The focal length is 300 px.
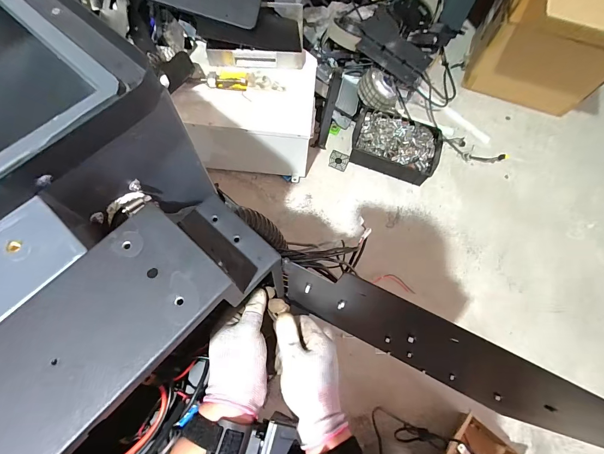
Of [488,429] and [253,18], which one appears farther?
[253,18]

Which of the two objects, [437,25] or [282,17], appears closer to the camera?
[282,17]

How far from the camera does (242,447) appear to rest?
29.2cm

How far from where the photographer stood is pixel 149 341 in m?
0.169

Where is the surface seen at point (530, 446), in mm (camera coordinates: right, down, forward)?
(506, 485, 671)

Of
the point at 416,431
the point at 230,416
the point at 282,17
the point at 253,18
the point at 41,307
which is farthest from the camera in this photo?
the point at 282,17

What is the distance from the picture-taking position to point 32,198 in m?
0.210

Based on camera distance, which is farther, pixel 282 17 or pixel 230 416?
pixel 282 17

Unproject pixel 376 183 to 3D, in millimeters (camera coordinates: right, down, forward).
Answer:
(221, -129, 893)

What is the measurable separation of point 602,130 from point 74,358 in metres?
1.301

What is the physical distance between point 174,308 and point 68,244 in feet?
0.304

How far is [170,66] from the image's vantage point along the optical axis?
2.354 ft

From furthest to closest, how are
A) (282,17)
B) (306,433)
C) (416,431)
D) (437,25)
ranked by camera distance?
(437,25) > (282,17) > (416,431) > (306,433)

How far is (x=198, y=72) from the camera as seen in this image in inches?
30.14

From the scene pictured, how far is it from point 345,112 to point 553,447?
975 millimetres

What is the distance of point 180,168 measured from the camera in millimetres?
320

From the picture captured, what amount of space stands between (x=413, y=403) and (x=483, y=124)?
33.15 inches

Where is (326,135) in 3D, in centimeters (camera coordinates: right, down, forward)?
(7.4, -27.9, 92.1)

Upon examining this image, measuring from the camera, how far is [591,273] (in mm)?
735

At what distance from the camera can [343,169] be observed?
90.3 centimetres

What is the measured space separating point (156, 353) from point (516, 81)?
3.843 ft

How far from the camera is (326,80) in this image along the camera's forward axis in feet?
3.137

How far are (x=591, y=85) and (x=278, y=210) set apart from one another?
0.938m
